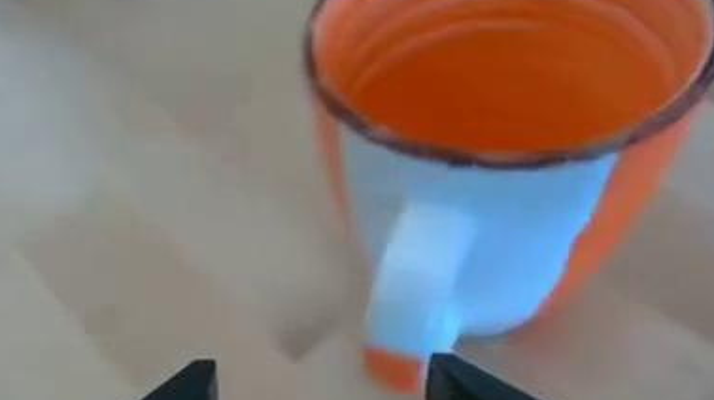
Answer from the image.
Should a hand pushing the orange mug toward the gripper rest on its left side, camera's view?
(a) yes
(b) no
(b) no
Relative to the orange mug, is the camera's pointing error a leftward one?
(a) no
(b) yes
(b) yes
